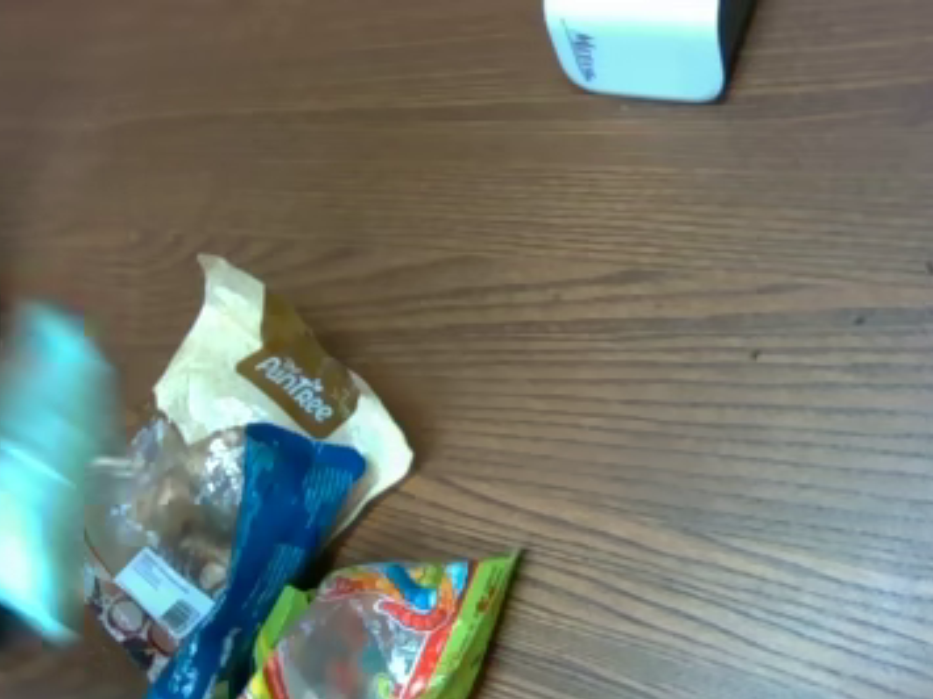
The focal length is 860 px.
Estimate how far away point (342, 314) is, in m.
0.496
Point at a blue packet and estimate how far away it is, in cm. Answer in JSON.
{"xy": [303, 471], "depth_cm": 44.8}
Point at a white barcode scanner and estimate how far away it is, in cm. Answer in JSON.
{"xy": [642, 48], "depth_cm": 40.4}
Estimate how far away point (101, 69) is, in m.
0.659
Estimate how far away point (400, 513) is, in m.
0.448
